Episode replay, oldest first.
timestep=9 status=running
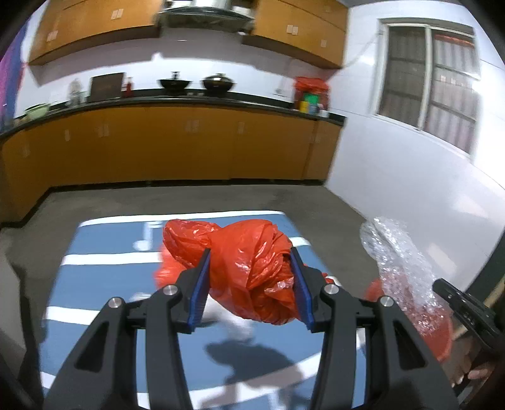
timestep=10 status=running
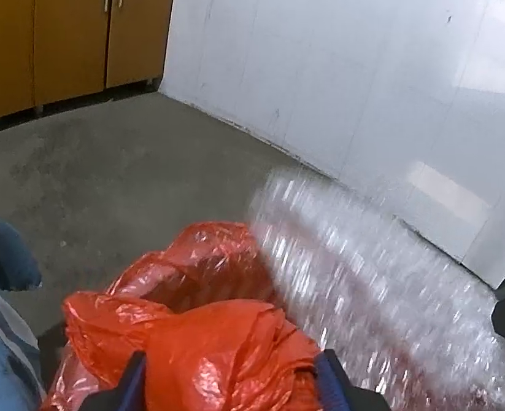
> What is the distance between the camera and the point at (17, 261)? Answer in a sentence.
Looking through the camera, the point at (17, 261) is about 52 centimeters away.
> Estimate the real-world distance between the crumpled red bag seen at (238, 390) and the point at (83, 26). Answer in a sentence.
The crumpled red bag seen at (238, 390) and the point at (83, 26) are 178 centimeters apart.
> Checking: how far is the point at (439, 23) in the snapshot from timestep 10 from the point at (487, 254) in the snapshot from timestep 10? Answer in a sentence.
Going straight from the point at (439, 23) in the snapshot from timestep 10 to the point at (487, 254) in the snapshot from timestep 10 covers 82 centimeters.
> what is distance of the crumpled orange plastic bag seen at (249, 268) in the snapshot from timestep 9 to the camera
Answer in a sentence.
The crumpled orange plastic bag seen at (249, 268) in the snapshot from timestep 9 appears at a camera distance of 10 centimeters.
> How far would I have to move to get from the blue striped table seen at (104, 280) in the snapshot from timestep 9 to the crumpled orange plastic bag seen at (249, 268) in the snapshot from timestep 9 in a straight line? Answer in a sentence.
The distance of the blue striped table seen at (104, 280) in the snapshot from timestep 9 from the crumpled orange plastic bag seen at (249, 268) in the snapshot from timestep 9 is about 31 centimeters.
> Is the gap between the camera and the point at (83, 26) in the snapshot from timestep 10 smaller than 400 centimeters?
Yes.
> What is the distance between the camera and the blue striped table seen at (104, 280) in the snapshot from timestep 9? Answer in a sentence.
The z-distance from the camera to the blue striped table seen at (104, 280) in the snapshot from timestep 9 is 25 centimeters.
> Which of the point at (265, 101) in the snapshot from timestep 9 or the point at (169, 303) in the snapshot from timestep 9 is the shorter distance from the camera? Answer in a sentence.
Looking at the point at (265, 101) in the snapshot from timestep 9 and the point at (169, 303) in the snapshot from timestep 9, the camera sits closer to the point at (169, 303) in the snapshot from timestep 9.
